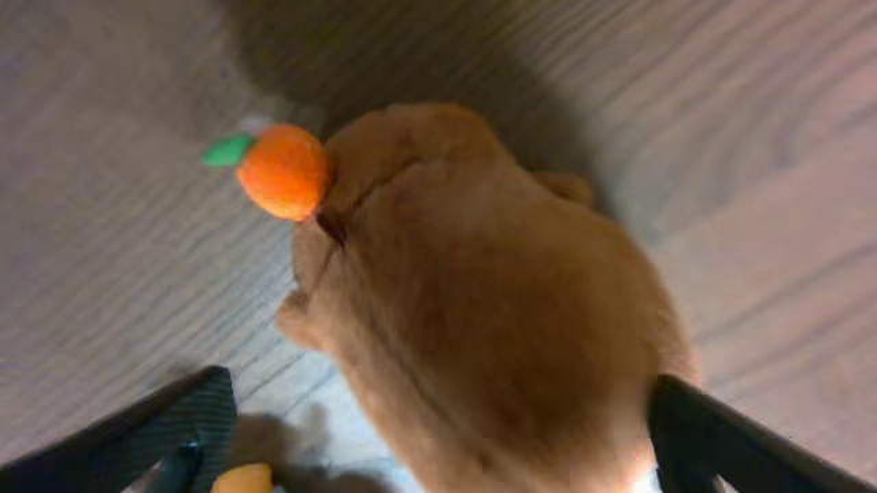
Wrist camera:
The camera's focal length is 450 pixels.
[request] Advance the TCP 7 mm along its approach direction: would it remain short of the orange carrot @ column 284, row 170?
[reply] Yes.
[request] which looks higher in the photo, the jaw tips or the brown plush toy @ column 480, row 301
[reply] The brown plush toy @ column 480, row 301.
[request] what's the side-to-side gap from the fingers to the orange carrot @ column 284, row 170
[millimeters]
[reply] Left by 31 mm.
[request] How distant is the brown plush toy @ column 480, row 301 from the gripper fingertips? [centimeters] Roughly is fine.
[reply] 3 cm.
